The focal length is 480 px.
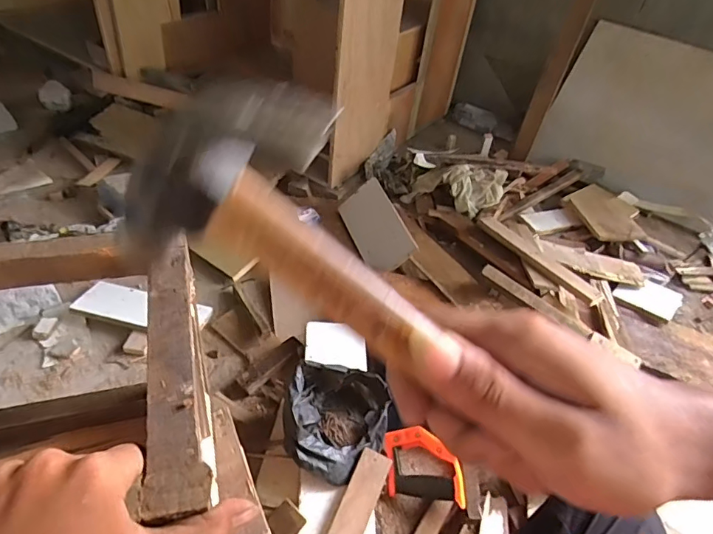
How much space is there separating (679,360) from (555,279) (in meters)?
0.320

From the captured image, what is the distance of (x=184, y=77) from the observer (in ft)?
5.506

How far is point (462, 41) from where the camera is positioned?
1.633m

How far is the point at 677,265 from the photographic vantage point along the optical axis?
129.0 centimetres

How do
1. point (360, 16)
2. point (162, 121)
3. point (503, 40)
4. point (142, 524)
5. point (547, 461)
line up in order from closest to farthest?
point (547, 461) < point (142, 524) < point (360, 16) < point (162, 121) < point (503, 40)

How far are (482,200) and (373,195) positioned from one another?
1.056ft

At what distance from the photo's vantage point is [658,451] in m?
0.169

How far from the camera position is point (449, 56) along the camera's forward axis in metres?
1.605

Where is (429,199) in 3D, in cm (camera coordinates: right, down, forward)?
(21.1, -19.6, 138.9)

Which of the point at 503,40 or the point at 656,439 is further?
the point at 503,40

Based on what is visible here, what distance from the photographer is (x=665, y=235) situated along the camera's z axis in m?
1.355

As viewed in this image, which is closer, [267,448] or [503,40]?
[267,448]

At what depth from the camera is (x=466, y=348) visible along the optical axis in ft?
0.580

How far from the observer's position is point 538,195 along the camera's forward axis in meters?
1.463

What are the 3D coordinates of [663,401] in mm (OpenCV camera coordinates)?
(117, 52, 183)

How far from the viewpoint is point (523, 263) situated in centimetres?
112.0

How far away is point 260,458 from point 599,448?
0.732 metres

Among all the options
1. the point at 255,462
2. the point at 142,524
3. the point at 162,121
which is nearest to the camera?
the point at 142,524

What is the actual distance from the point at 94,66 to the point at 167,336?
1792mm

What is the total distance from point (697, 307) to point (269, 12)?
5.947ft

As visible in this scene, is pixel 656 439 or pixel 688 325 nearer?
pixel 656 439

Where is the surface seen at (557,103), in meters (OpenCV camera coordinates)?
(0.775, -0.630, 1.844)

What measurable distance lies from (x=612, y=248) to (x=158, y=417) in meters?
1.301
